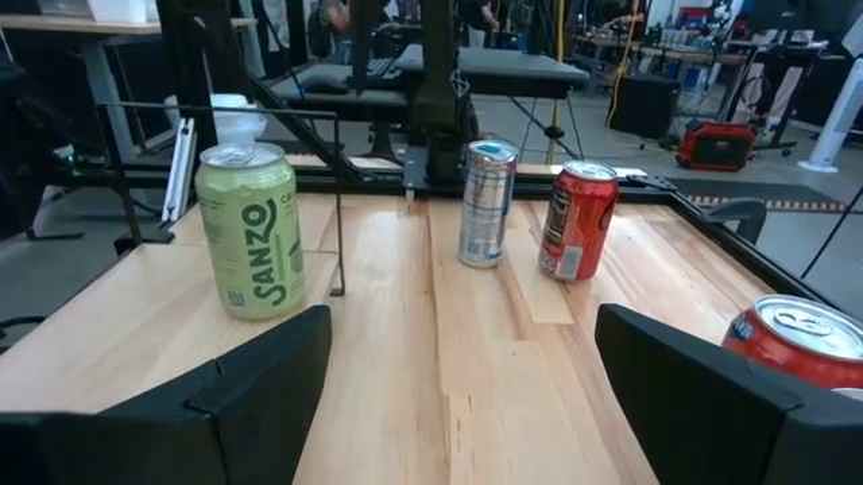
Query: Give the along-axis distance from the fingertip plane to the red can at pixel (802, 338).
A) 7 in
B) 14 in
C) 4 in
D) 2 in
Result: C) 4 in
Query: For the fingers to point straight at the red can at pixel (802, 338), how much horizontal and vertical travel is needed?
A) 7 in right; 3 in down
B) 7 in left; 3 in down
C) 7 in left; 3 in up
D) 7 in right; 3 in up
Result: A) 7 in right; 3 in down
